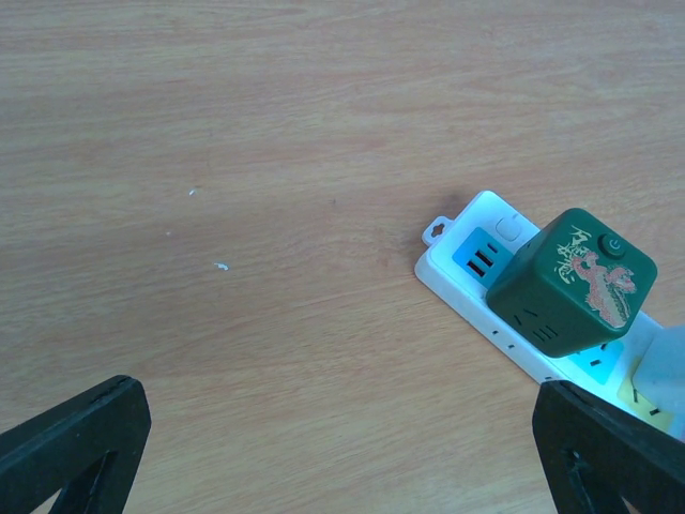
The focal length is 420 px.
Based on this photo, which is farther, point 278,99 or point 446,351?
point 278,99

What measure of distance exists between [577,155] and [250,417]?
1.108 ft

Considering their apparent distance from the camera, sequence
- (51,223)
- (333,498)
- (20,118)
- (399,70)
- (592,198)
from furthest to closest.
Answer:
(399,70) → (592,198) → (20,118) → (51,223) → (333,498)

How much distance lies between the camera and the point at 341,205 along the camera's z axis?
0.307 metres

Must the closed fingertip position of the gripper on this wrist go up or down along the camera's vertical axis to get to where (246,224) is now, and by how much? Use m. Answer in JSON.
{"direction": "up", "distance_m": 0.054}

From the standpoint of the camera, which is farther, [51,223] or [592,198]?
[592,198]

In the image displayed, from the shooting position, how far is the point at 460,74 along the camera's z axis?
38.2 centimetres

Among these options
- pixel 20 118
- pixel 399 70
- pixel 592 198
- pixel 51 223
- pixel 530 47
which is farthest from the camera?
pixel 530 47

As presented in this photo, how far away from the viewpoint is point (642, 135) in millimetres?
385

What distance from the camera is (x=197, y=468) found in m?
0.226

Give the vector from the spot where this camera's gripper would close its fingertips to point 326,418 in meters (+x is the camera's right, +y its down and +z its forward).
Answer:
(-0.008, 0.063, 0.151)

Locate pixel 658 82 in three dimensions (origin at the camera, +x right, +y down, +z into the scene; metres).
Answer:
(0.324, -0.173, 0.421)

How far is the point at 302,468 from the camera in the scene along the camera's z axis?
0.766 feet

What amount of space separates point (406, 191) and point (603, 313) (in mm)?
162

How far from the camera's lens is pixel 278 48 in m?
0.362

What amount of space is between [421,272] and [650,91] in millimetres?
336

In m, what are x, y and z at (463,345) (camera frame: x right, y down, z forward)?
(0.083, 0.061, 0.277)

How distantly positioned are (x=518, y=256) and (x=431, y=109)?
168 millimetres

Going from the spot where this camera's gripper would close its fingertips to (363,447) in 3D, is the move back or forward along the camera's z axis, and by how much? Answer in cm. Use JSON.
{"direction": "forward", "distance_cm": 14.7}

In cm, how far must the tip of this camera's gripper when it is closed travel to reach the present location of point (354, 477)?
16.8

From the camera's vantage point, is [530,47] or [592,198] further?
[530,47]

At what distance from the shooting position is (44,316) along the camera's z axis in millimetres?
246

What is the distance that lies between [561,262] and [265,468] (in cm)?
19.1

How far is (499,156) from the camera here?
349 millimetres

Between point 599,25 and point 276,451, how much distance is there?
521 millimetres

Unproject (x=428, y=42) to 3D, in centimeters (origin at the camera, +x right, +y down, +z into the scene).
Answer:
(8.5, -20.0, 39.3)

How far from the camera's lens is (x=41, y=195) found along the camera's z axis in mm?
276
